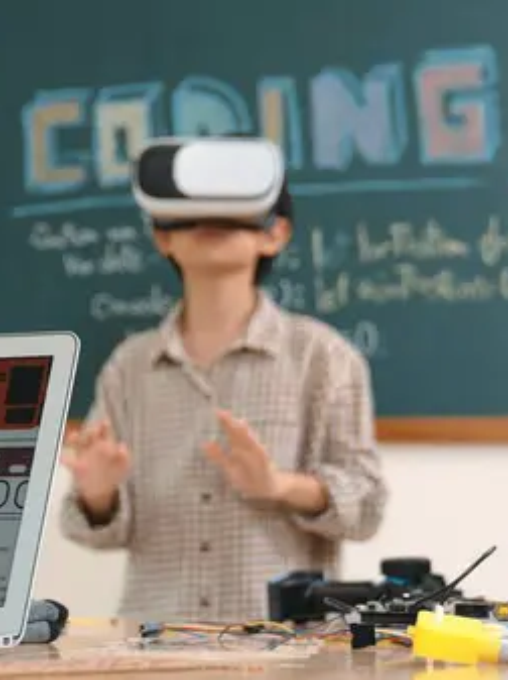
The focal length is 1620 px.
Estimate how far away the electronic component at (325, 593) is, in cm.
164.0
